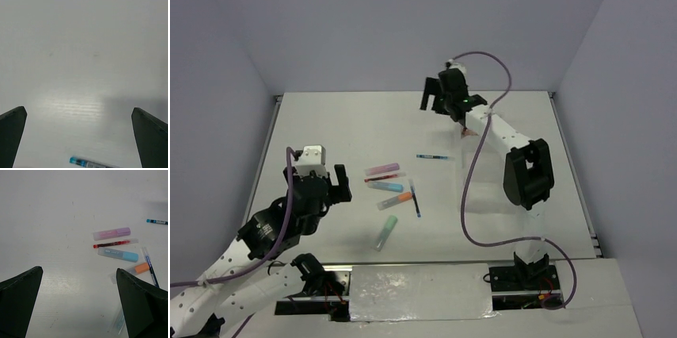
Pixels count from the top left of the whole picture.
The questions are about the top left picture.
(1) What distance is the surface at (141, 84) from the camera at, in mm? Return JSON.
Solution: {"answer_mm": 289}
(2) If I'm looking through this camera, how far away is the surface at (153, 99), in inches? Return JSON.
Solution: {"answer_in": 11.1}
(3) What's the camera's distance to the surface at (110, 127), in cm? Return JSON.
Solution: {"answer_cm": 29.6}
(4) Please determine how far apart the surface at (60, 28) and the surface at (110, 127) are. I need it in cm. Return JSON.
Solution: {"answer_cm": 19.5}
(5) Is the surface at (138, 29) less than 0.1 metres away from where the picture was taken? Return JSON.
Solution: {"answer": false}
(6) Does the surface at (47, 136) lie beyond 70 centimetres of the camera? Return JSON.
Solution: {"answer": false}
